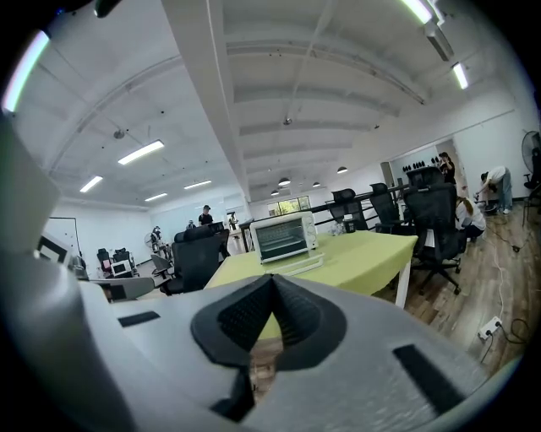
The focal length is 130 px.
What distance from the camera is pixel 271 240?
104.3 centimetres

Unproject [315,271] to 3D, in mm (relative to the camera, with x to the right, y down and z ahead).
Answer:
(211, 281, 570)

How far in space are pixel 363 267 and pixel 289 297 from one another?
57.2 centimetres

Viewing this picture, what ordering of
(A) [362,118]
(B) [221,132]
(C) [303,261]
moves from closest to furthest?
(C) [303,261] < (B) [221,132] < (A) [362,118]

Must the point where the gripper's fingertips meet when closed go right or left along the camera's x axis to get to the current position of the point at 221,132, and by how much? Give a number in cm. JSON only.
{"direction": "left", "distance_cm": 61.7}

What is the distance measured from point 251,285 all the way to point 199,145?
440.9cm

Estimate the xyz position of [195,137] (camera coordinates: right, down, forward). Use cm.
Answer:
(-211.1, -209.0, 294.2)

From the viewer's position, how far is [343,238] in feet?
3.031

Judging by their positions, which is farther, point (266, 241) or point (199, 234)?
point (199, 234)

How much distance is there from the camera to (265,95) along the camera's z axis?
2186 millimetres

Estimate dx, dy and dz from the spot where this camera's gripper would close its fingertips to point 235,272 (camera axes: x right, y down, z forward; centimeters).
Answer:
(-22.2, 32.3, 63.8)

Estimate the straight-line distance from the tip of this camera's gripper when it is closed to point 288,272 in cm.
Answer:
54.5

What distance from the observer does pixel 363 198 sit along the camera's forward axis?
5.792 ft

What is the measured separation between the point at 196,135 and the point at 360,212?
406.5cm

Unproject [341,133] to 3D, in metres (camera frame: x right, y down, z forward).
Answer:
(2.628, -3.033, 4.072)

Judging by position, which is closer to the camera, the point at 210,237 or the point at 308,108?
the point at 210,237

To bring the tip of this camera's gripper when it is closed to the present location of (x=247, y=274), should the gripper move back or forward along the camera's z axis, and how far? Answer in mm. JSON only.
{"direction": "forward", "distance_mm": 587}

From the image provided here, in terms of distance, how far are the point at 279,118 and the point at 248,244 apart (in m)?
3.397

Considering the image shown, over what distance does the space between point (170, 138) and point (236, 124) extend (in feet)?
5.963

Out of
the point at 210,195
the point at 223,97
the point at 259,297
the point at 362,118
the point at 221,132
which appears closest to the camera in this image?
the point at 259,297

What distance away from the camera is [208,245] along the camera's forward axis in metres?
1.369

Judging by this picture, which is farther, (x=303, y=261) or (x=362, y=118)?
(x=362, y=118)

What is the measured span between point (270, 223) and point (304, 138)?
15.002 feet

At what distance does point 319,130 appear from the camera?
3.814 m

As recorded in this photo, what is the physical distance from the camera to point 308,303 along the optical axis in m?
0.067

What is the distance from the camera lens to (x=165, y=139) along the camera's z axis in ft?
8.264

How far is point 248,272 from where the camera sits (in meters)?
0.720
